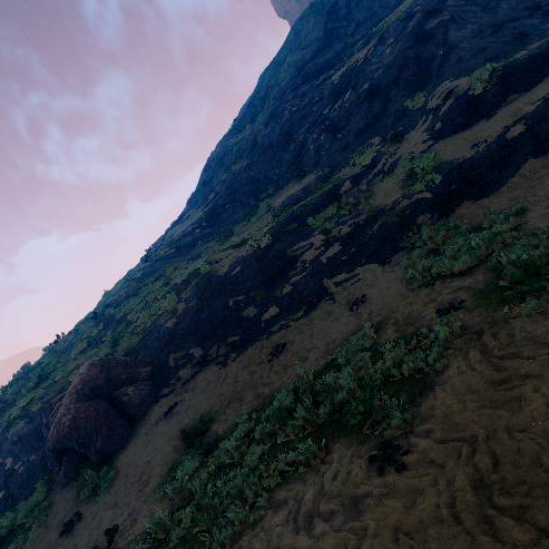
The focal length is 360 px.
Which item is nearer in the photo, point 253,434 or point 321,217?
point 253,434

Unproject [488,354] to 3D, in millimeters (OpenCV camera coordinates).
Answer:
(2774, 1036, 4395)

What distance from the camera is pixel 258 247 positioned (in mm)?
15346

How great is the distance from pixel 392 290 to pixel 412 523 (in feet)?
20.7

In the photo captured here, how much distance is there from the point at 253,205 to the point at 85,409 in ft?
53.9

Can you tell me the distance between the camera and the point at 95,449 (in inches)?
466

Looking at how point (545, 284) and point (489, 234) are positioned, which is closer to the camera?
point (545, 284)

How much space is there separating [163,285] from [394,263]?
1446 centimetres

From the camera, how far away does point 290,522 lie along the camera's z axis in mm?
4169

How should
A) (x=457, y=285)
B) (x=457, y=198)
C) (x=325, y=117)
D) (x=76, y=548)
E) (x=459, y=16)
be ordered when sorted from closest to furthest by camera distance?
(x=457, y=285)
(x=76, y=548)
(x=457, y=198)
(x=459, y=16)
(x=325, y=117)

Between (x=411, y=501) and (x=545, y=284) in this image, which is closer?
(x=411, y=501)

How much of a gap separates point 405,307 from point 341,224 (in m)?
6.25

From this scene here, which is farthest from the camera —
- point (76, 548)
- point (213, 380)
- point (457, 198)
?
point (213, 380)

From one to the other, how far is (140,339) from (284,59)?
35.6 m

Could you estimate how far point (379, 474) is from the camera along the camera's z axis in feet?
12.9

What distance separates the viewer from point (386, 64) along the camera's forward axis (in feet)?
62.4

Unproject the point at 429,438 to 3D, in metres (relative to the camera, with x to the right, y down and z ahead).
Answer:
(1.75, 1.84, 3.90)

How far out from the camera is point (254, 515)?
187 inches

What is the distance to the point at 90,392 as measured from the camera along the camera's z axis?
13073mm

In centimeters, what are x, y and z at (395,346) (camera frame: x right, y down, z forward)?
(222, 131, 632)

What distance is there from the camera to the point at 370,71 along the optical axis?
20395 mm

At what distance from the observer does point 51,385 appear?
61.5 feet

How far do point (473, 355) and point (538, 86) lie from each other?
11.5 metres
